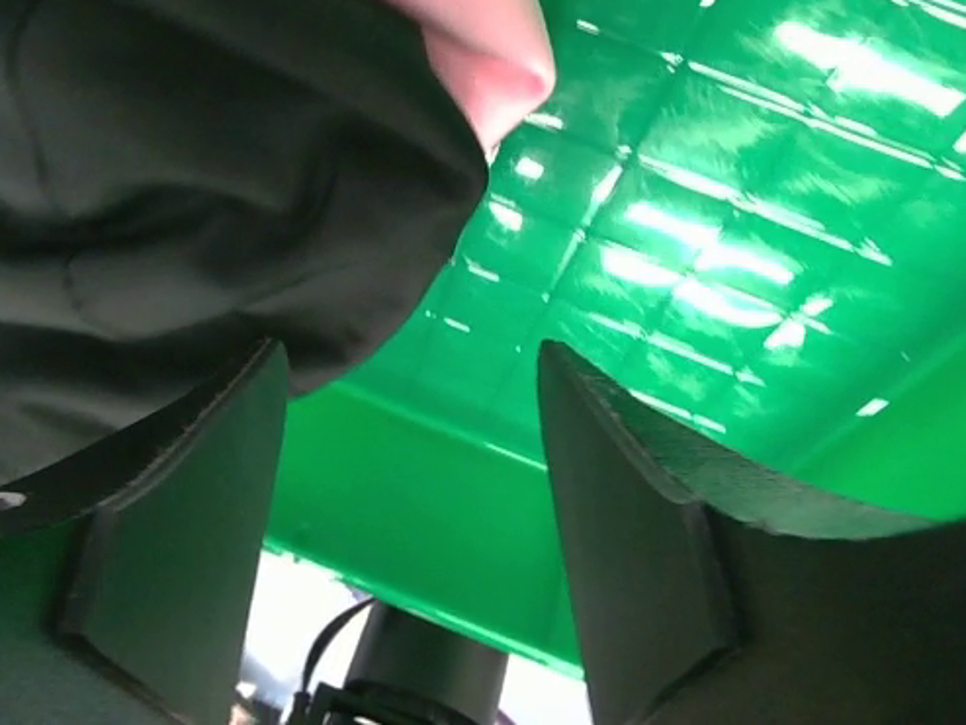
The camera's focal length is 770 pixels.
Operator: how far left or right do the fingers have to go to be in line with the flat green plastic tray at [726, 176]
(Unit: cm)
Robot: Right by 6.8 centimetres.
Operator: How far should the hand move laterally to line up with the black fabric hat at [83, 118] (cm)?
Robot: Left by 5.5 centimetres.
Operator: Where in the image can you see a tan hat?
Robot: I can't find the tan hat in this picture.
